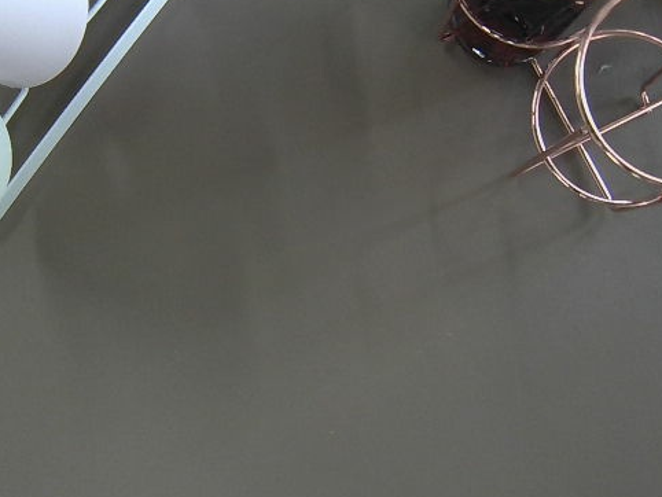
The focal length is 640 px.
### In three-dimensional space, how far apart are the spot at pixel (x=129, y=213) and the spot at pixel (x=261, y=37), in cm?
My estimate is 12.9 centimetres.

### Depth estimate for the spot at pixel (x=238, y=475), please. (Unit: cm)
36.2 centimetres, roughly.

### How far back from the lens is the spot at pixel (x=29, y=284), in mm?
About 368 millimetres.

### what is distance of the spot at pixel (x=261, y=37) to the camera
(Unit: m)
Its depth is about 0.375 metres.

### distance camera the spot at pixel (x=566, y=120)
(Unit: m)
0.368 metres.

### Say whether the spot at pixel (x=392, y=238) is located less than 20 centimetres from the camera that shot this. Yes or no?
No.

